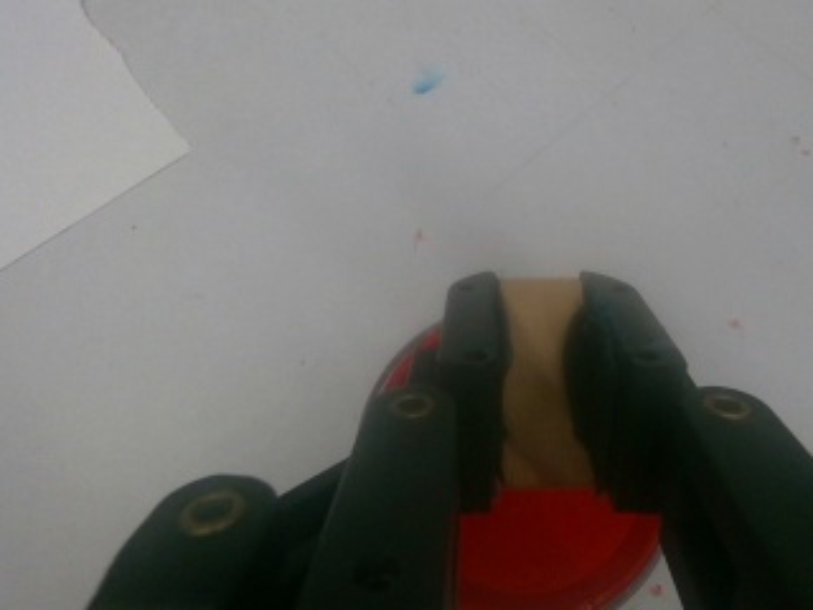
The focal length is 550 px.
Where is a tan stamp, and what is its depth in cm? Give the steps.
Location: (539, 382)
Endpoints: (547, 278), (547, 486)
Apparent size = 486 - 278 = 208 px
True size ≈ 3.6 cm
Depth = focal length · true size / apparent size = 550 · 3.6 / 208 = 9.5 cm
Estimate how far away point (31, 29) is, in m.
0.180
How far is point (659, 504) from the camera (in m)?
0.080
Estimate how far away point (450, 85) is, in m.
0.192
